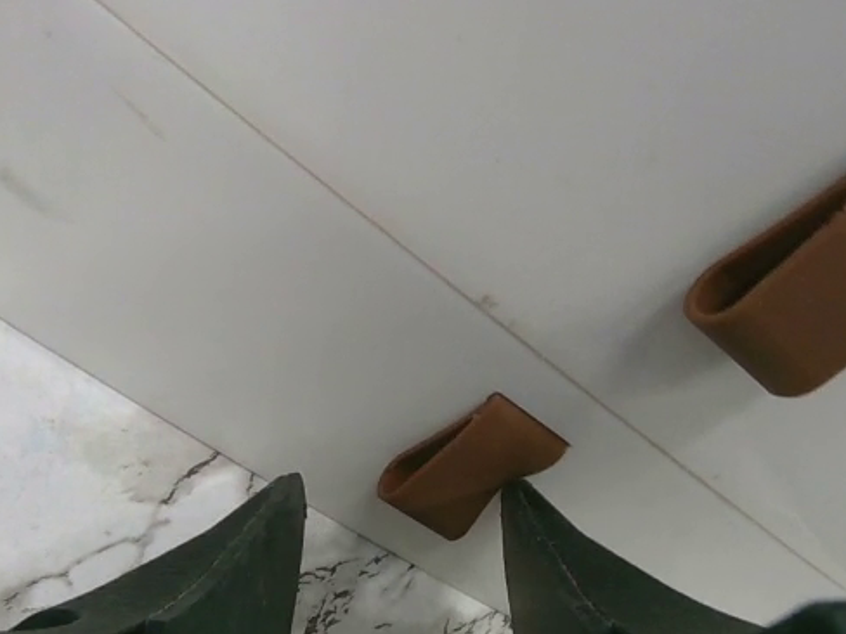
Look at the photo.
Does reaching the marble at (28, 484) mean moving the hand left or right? left
